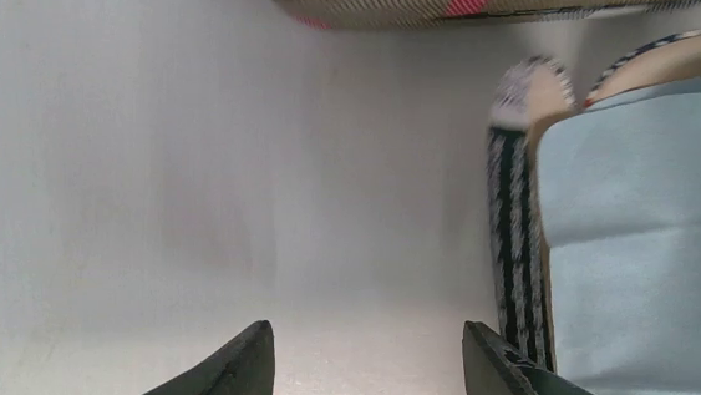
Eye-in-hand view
how much distance between gripper fingers and the blue cloth at pixel (679, 256)
Round it.
Answer:
About 8 centimeters from the blue cloth at pixel (679, 256).
